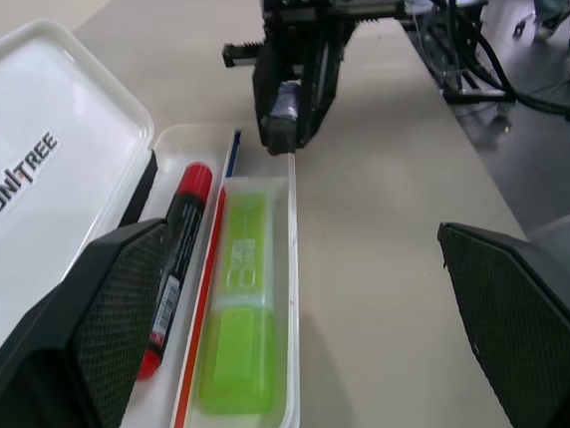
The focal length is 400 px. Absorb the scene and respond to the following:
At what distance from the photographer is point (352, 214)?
0.21m

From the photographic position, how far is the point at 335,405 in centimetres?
13.9

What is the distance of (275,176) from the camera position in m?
0.24

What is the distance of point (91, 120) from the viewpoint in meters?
0.21

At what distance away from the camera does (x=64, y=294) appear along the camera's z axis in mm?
63

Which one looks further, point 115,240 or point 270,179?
point 270,179

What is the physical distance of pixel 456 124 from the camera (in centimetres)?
27.2

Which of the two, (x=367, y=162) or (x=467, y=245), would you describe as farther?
(x=367, y=162)

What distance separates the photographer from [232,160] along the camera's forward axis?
0.24 m

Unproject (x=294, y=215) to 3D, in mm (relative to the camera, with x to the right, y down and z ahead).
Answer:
(5, 1, 208)

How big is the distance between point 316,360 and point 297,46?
0.17 metres

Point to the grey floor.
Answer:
[540, 167]

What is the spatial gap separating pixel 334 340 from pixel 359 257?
0.150 feet

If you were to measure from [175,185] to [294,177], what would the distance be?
0.07 meters

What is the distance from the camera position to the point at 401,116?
28.2 centimetres

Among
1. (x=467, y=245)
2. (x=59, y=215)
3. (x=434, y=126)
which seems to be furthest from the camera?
(x=434, y=126)

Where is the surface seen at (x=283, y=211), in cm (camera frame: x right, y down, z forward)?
(-0.1, -0.2, 21.0)
